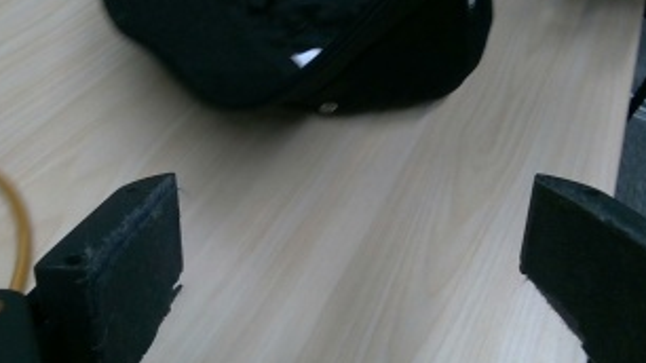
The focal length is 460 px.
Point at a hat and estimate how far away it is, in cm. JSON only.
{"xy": [319, 13], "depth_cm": 31.3}
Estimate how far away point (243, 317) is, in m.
0.196
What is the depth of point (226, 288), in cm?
20.4
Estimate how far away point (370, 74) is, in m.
0.249
